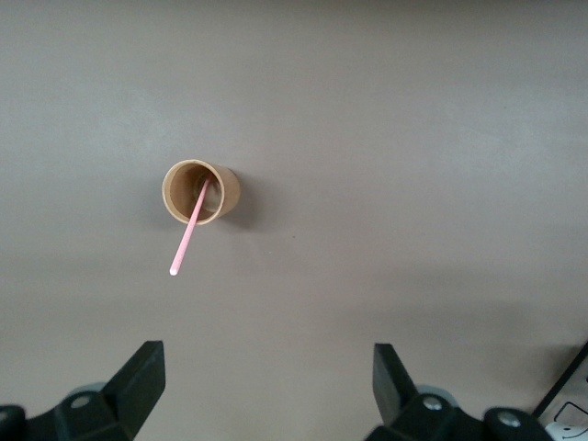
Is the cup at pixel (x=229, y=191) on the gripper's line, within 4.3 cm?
nope

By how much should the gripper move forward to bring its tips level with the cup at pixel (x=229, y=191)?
33.3 cm

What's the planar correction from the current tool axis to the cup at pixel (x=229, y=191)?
left by 7.8 cm, up by 6.3 cm

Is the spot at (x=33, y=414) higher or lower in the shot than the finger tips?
lower

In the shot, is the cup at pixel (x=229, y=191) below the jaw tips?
nope

